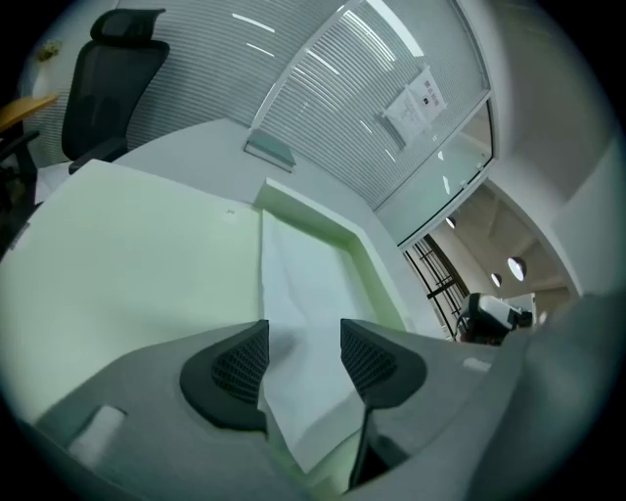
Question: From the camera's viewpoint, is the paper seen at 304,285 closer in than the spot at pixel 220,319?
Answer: nope

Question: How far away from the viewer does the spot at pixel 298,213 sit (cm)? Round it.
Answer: 24 centimetres

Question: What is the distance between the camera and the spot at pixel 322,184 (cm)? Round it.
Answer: 61 centimetres

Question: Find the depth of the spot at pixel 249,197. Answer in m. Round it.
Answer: 0.26 metres

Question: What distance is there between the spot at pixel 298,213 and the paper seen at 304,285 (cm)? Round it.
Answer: 12 centimetres

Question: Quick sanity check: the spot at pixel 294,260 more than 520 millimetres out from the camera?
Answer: nope

